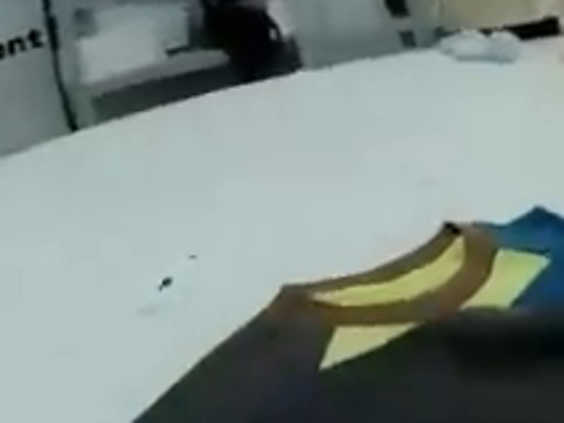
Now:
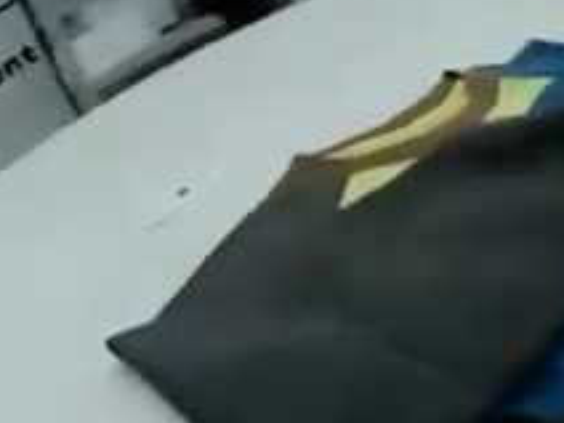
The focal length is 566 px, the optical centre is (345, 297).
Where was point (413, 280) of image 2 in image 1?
out of view
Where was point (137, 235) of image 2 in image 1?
[112, 316]
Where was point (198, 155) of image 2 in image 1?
[184, 237]
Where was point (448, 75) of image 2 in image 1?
[447, 227]
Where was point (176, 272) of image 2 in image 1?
[149, 380]
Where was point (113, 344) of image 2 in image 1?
out of view
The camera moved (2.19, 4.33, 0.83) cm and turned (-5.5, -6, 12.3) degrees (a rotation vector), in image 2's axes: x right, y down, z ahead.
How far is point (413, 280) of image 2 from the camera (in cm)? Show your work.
Same point in image 1: out of view, so can't triangulate
Estimated depth ≈ 18.7 cm
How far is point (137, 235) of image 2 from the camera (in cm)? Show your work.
Same point in image 1: (112, 316)
Lens distortion: too large to triangulate
Estimated depth ≈ 32.1 cm
